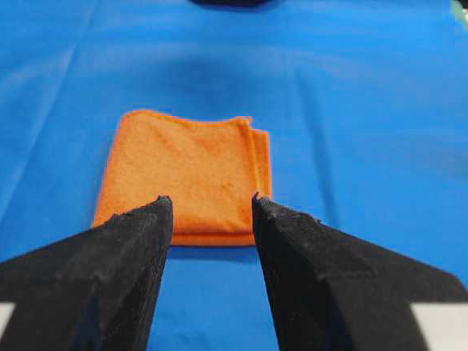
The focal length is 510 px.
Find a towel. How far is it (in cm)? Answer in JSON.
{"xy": [209, 165], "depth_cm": 46.5}
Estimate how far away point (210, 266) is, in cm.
40.2
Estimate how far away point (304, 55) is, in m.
0.644
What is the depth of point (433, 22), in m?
0.719
